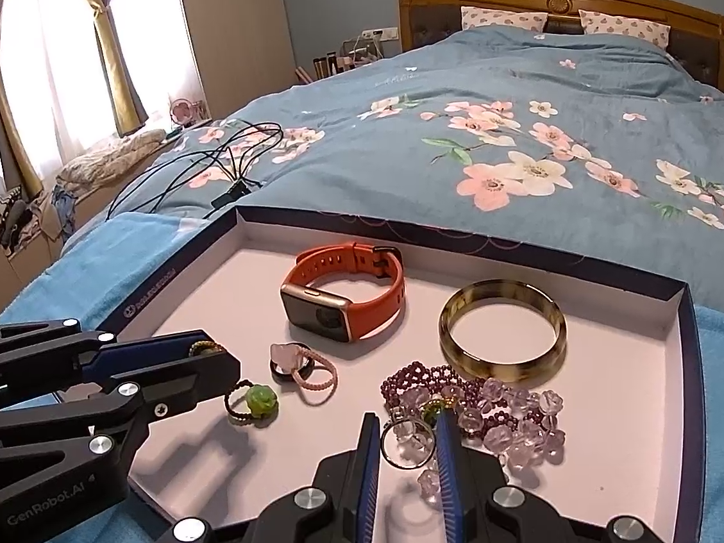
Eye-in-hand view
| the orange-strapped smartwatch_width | 6.3 cm |
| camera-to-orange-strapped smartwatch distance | 18.7 cm |
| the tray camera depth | 16.2 cm |
